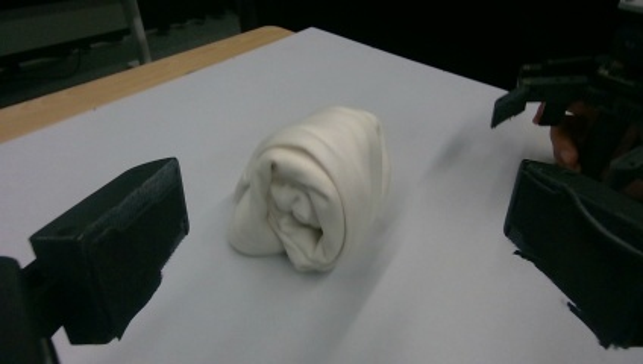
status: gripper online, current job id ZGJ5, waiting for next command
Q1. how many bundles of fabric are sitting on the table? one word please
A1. one

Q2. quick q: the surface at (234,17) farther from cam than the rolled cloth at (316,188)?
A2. yes

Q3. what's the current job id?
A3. it's ZGJ5

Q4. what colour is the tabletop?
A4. white or pale grey

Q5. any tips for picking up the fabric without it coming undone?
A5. grip it gently around the middle from both sides so the layers stay together.

